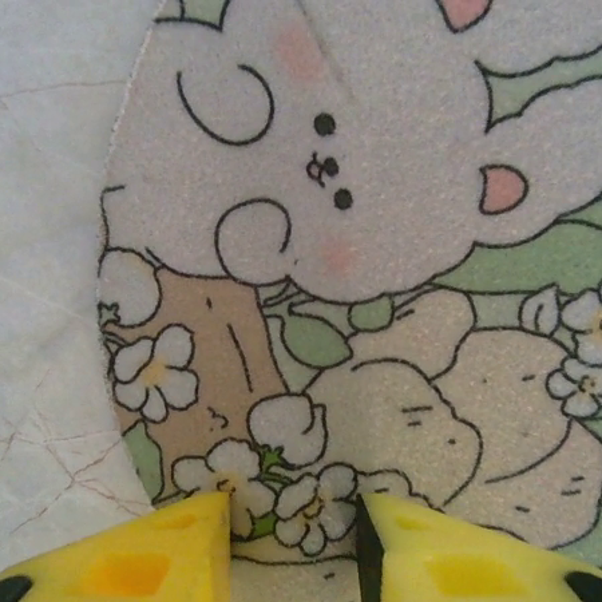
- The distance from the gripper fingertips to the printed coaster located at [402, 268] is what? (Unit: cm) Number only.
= 4.8
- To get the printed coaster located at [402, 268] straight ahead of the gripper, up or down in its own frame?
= up
